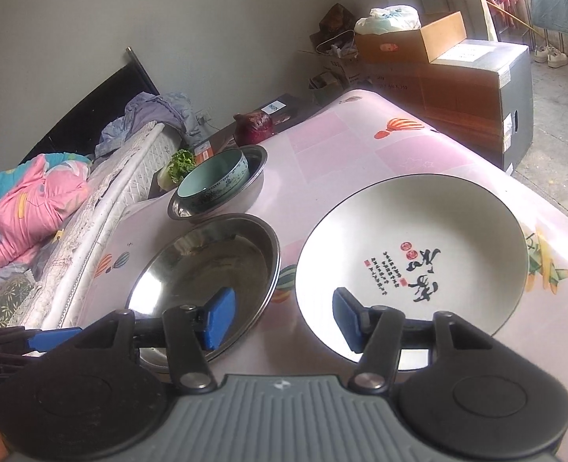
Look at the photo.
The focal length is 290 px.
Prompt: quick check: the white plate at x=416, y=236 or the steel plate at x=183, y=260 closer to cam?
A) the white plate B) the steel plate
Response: A) the white plate

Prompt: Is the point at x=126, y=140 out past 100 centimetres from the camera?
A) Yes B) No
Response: A) Yes

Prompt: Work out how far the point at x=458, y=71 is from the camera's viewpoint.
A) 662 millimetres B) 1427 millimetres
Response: A) 662 millimetres

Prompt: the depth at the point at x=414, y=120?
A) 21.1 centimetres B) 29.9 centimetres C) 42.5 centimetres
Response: C) 42.5 centimetres

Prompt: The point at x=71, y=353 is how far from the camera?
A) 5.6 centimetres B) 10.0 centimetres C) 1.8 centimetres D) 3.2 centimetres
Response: A) 5.6 centimetres

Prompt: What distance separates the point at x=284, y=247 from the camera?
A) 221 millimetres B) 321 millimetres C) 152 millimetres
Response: B) 321 millimetres

